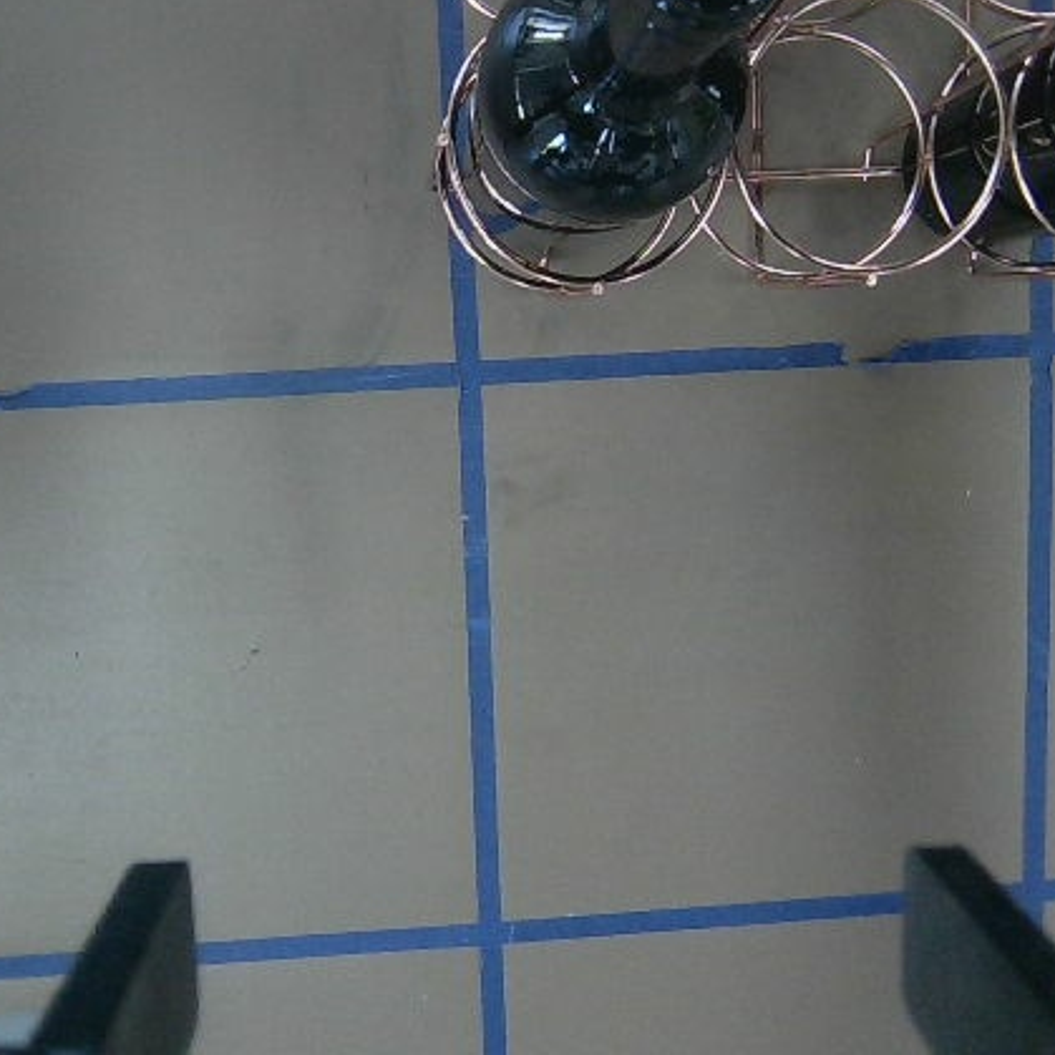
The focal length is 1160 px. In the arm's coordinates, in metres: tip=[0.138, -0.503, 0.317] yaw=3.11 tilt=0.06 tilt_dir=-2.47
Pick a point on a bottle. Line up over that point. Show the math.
Bottle: pixel (613, 59)
Spot straight below the gripper: (453, 548)
Gap right in the picture ≈ 0.031 m
Gap up in the picture ≈ 0.141 m
Picture right, in the arm's axes = (cos(yaw), sin(yaw)) = (cos(3.11), sin(3.11)) = (-1.000, 0.032)
Picture up, in the arm's axes = (-sin(yaw), cos(yaw)) = (-0.032, -1.000)
Move = gap right × picture right + gap up × picture up = 0.031 × (-1.000, 0.032) + 0.141 × (-0.032, -1.000) = (-0.036, -0.140) m
Goal = tip + move = (0.138, -0.503) + (-0.036, -0.140) = (0.102, -0.643) m
Length of the move = √((-0.036)² + (-0.140)²) = 0.145 m
Lined up before the move (within 0.02 m)? 0.145 ≥ 0.02, so no
